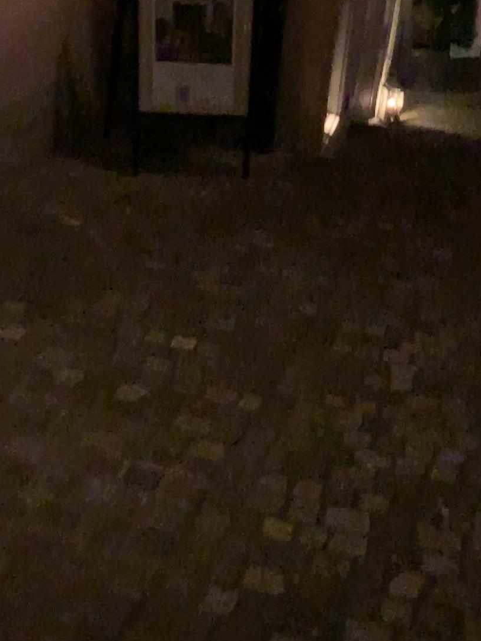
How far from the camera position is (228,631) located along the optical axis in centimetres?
185

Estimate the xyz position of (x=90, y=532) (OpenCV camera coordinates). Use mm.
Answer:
(-341, 483, 2116)

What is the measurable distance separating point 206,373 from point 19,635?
4.04 ft

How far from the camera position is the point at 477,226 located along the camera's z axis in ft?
14.8

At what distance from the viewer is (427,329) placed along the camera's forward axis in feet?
11.0

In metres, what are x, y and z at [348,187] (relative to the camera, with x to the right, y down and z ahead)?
(0.54, -0.67, 4.81)

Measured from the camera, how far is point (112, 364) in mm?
2870

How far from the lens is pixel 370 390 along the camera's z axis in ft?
9.43

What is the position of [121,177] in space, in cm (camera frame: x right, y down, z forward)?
(-57, -67, 458)

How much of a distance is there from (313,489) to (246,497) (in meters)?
0.18

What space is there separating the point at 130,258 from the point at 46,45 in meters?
1.43

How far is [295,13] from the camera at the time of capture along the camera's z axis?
16.9 ft

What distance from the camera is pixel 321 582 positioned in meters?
2.01

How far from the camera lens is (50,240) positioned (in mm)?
3733

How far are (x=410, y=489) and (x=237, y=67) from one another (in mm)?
2944

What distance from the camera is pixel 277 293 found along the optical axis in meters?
3.51
